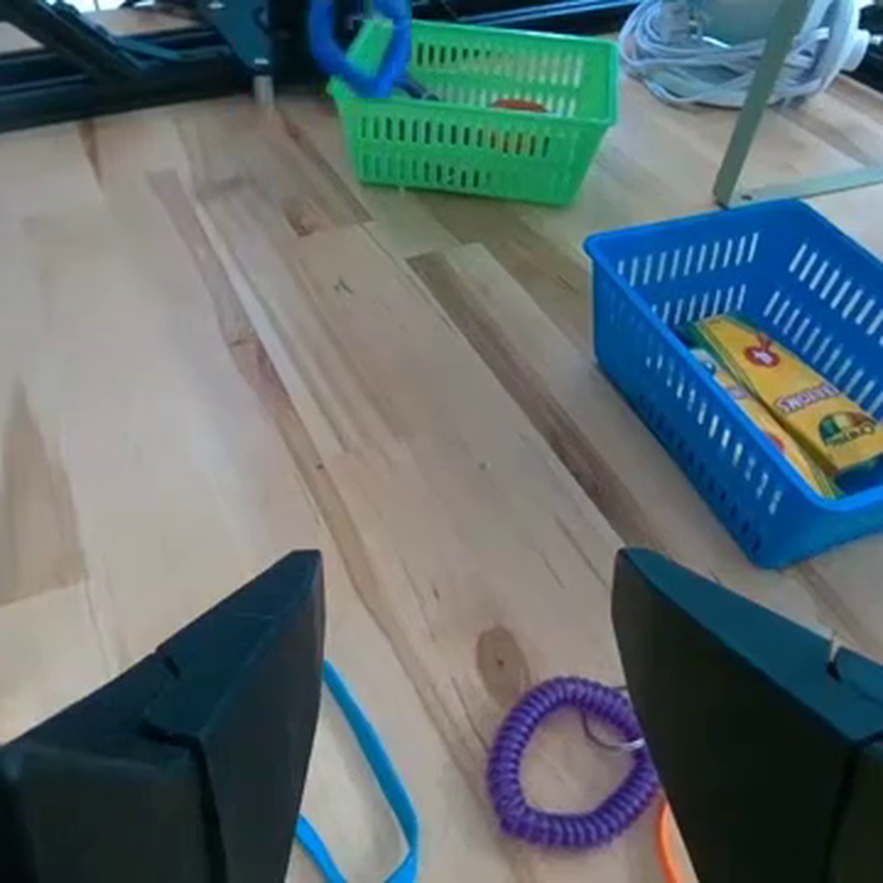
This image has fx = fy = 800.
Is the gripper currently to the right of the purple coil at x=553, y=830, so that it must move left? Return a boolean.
False
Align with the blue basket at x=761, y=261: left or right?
right
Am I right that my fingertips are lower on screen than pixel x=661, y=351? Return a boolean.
True
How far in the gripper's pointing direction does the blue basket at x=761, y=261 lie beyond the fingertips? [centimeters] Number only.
27.5
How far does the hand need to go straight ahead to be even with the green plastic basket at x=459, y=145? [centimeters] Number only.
36.4
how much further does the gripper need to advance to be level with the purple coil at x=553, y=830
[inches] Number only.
2.8
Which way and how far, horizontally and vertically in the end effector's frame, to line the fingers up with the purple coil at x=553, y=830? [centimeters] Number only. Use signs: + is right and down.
2.9, 12.2
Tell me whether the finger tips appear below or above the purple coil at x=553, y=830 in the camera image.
Above
